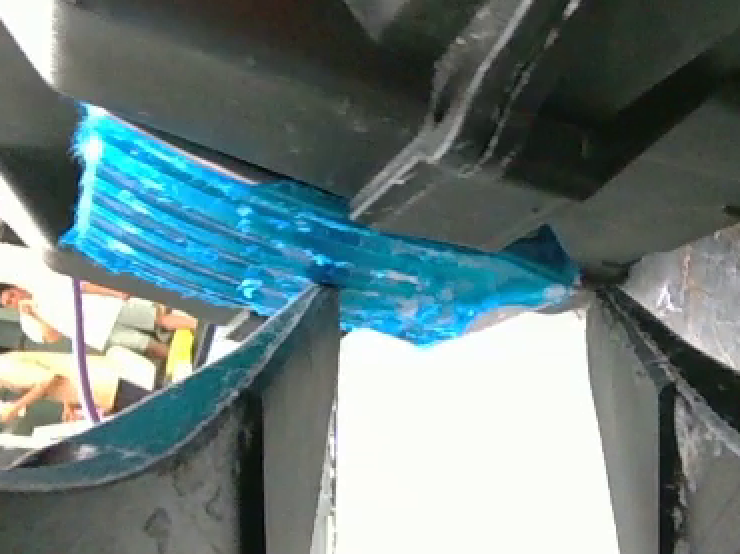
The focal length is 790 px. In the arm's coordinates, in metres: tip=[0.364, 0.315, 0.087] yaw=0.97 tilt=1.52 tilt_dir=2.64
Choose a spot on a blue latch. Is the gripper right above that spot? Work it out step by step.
Blue latch: at (277, 235)
Where the gripper would land: (459, 299)
Gap right in the picture ≈ 0.006 m (measured in the arm's xy plane; from this camera angle, the point appears left of the landing spot)
Gap up in the picture ≈ 0.000 m
Picture right, in the arm's axes = (cos(yaw), sin(yaw)) = (cos(0.97), sin(0.97)) = (0.565, 0.825)
Picture up, in the arm's axes = (-sin(yaw), cos(yaw)) = (-0.825, 0.565)
Move = gap right · picture right + gap up · picture up = 0.006 · (0.565, 0.825) + 0.000 · (-0.825, 0.565) = (0.003, 0.005) m
Goal = tip + move = (0.364, 0.315) + (0.003, 0.005) = (0.367, 0.320) m
Length of the move = √(0.003² + 0.005²) = 0.006 m
Lined up (within 0.02 m)? 0.006 < 0.02, so yes
